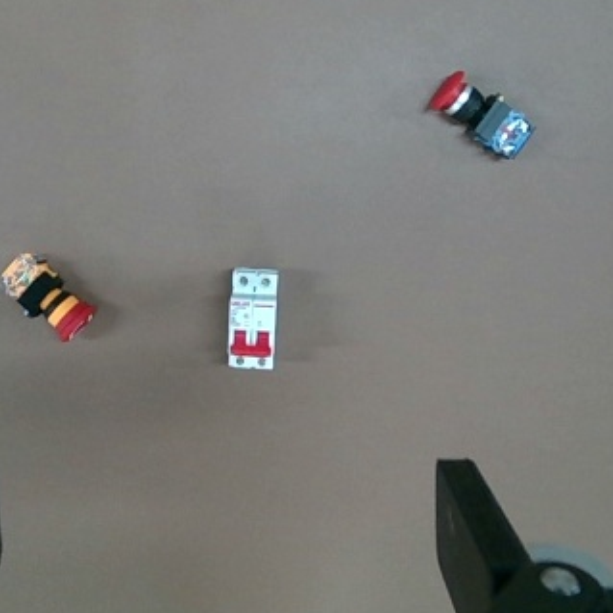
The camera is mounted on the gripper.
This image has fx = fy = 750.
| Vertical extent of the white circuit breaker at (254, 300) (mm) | 66 |
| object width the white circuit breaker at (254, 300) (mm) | 35 |
